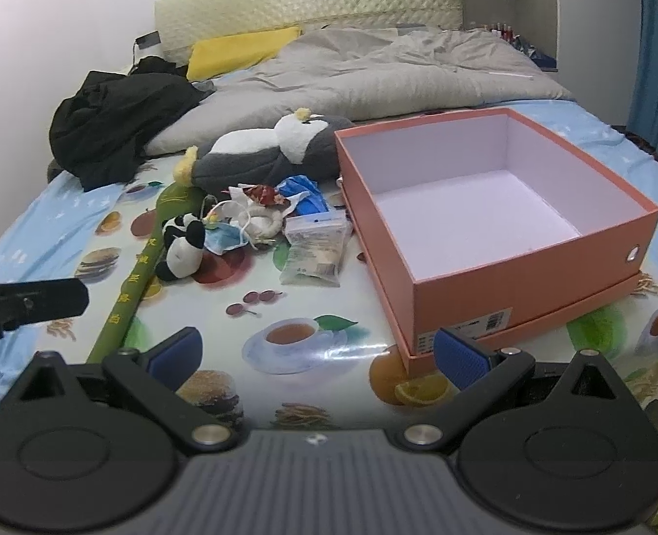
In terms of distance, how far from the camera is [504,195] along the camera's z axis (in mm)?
531

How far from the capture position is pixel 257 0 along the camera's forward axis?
1640mm

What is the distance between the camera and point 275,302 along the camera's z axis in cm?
43.6

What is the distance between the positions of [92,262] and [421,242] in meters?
0.56

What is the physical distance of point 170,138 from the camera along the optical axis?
837mm

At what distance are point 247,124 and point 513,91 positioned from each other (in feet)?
2.40

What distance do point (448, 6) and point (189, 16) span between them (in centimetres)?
155.0

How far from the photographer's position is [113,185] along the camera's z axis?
788 mm

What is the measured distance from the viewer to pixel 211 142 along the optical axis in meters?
0.64

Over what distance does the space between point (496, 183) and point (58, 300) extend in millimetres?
611

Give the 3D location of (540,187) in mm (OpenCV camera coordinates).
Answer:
(341, -123, 503)

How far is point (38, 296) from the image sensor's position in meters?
0.12

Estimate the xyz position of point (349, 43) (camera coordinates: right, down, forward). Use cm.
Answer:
(8.0, -82.3, 115.4)

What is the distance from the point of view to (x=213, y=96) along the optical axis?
1105 millimetres

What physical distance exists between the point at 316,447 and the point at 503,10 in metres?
2.52

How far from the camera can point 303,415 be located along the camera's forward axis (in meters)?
0.34

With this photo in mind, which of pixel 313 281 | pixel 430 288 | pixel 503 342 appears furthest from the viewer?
pixel 313 281

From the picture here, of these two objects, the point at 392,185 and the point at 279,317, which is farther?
the point at 392,185

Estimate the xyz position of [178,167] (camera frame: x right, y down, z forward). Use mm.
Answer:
(-255, -167, 560)

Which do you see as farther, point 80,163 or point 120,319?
point 80,163

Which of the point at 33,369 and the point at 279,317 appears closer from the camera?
the point at 33,369

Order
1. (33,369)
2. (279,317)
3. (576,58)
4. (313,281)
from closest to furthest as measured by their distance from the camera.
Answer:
(33,369) < (279,317) < (313,281) < (576,58)

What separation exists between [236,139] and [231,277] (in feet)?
0.85
